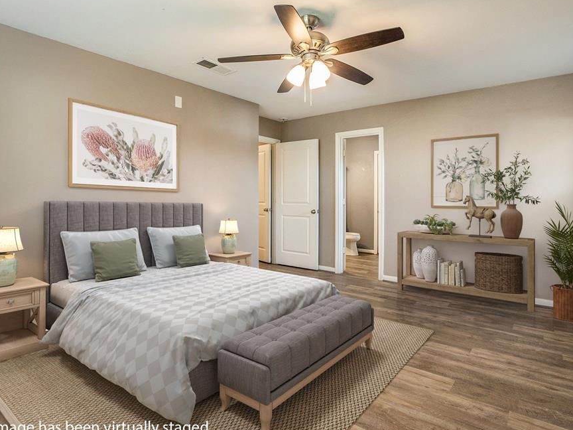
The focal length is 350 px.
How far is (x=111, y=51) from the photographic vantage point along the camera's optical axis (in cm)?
342

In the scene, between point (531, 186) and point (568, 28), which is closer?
point (568, 28)

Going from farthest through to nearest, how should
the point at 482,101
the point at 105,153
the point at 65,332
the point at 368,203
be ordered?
the point at 368,203 > the point at 482,101 > the point at 105,153 > the point at 65,332

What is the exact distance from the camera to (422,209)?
4861 millimetres

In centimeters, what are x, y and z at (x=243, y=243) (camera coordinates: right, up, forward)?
(-63, -41, 508)

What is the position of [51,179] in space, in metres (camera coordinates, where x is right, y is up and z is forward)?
(-2.12, 0.32, 3.19)

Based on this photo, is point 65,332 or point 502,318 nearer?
point 65,332

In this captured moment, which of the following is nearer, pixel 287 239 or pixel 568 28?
pixel 568 28

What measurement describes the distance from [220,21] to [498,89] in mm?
3443

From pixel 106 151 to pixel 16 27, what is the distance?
118cm

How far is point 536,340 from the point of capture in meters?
2.99

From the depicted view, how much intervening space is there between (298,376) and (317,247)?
13.1 feet

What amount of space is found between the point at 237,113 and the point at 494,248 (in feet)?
12.6

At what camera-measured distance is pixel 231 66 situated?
12.3 ft

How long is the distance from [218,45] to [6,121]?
6.19 feet

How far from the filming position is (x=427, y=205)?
482cm

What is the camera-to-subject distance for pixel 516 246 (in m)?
4.15

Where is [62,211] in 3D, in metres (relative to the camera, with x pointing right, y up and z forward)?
(-2.01, 0.03, 3.17)

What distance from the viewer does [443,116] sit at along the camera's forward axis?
467 centimetres

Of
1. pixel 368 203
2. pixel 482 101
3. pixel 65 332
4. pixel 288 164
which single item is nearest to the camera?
pixel 65 332

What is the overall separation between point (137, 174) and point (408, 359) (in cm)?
320

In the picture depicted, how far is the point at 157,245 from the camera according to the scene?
365cm

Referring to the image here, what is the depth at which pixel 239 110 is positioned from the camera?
4.94 m
